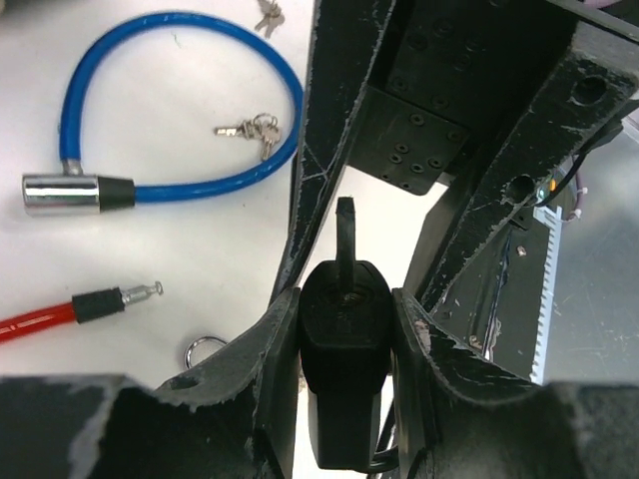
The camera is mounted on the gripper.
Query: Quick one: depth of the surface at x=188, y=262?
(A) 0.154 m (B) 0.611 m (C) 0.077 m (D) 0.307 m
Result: D
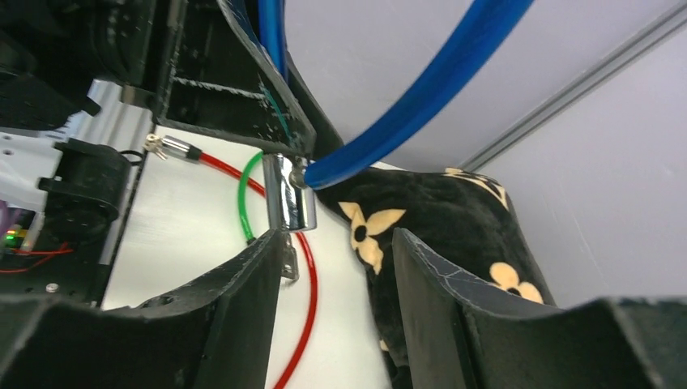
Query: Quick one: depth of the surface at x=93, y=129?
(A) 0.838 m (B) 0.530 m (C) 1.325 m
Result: B
